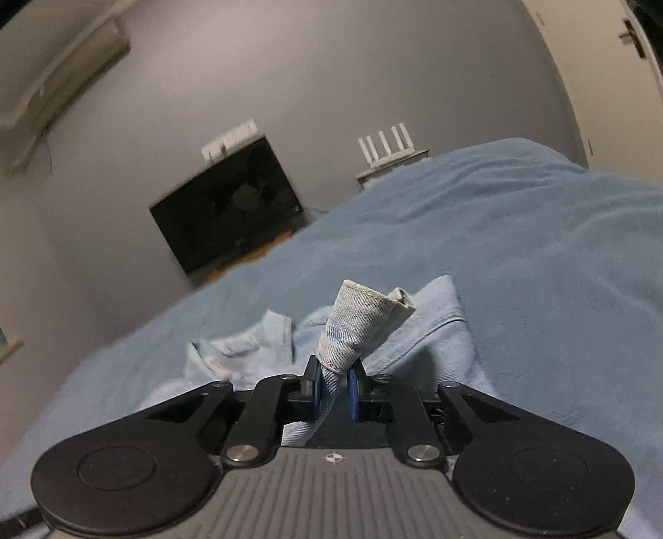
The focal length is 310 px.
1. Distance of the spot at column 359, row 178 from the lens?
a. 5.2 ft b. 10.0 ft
a
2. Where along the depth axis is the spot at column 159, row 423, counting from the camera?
0.2 ft
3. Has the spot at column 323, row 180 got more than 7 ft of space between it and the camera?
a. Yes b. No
b
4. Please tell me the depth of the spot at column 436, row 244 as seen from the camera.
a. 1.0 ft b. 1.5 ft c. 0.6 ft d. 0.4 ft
b
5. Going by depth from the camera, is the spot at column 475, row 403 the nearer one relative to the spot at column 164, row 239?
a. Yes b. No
a
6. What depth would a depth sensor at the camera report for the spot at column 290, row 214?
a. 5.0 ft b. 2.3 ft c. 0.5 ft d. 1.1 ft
a
